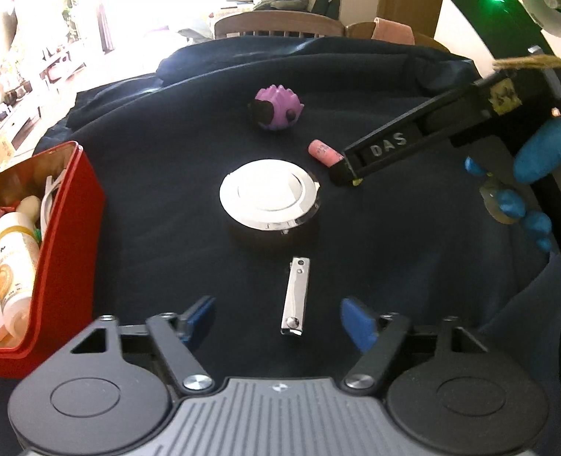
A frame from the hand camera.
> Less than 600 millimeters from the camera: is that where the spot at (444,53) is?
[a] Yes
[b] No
a
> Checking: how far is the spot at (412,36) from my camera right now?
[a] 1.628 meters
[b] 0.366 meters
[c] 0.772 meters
c
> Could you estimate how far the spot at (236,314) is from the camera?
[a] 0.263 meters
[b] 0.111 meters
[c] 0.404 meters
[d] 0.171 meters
d
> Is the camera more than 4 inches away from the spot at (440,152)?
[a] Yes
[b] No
a
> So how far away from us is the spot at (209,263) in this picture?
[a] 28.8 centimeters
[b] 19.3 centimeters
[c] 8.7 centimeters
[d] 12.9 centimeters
b
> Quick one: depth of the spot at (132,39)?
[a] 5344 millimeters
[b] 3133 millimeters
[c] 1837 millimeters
b
